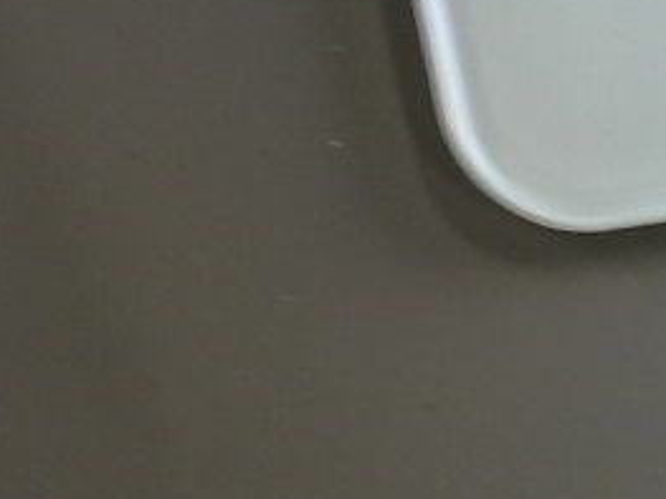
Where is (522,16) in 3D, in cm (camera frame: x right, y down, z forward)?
(5.1, -6.3, 31.7)

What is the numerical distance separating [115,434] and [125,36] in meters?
0.101

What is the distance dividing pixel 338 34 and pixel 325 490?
11.9 centimetres

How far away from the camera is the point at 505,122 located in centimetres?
31.2

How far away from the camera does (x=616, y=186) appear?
0.312m

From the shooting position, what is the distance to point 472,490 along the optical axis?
0.977 feet

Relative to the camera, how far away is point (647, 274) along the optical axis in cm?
31.0

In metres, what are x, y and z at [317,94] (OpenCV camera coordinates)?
(-0.004, -0.040, 0.310)

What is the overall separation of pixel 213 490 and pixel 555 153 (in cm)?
12.5

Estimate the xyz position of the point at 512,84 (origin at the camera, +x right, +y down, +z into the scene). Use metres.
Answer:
(0.048, -0.044, 0.314)

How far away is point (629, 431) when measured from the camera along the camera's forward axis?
11.94 inches

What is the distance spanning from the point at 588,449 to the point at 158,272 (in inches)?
4.71

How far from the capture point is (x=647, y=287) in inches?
12.17

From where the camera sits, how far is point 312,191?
1.004 feet

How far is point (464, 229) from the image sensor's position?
12.11 inches

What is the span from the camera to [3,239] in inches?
11.73

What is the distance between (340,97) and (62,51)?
7.2 centimetres

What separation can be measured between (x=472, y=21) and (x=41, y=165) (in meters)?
0.118
